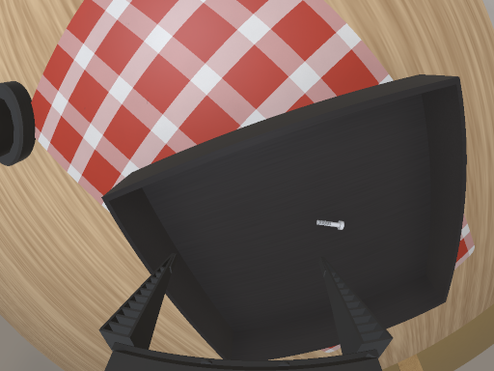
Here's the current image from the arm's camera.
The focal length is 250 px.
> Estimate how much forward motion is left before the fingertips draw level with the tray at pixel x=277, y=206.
Roughly 1.3 inches ahead of the tips.
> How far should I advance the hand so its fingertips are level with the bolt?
Looks like 1.1 inches.
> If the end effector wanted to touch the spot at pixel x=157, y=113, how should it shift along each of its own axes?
2.7 inches left, 4.0 inches up and 1.5 inches forward, relative to the hand.
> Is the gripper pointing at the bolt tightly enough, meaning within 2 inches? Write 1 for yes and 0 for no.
0
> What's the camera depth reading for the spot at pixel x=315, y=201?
I'd say 7.7 inches.
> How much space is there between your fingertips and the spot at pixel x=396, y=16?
Roughly 8.7 inches.
